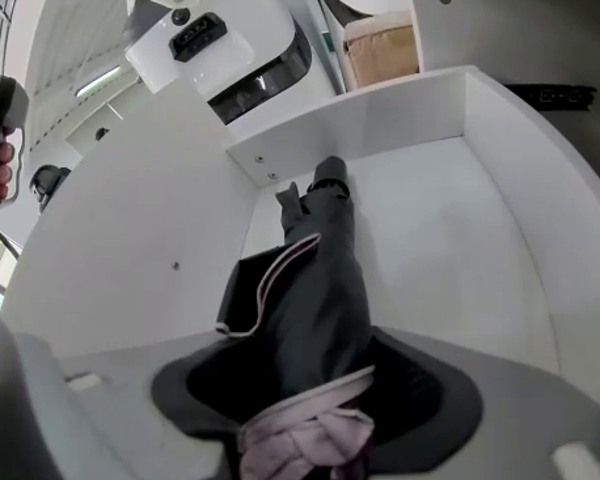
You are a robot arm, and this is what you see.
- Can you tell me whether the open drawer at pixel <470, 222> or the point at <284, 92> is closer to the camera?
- The open drawer at pixel <470, 222>.
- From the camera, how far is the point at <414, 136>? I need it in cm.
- 19.3 cm.
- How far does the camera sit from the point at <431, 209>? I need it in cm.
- 16.2 cm.
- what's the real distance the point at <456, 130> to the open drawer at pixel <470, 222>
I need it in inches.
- 4.9 in.
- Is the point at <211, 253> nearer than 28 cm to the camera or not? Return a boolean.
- True
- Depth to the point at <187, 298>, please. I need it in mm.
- 170 mm.
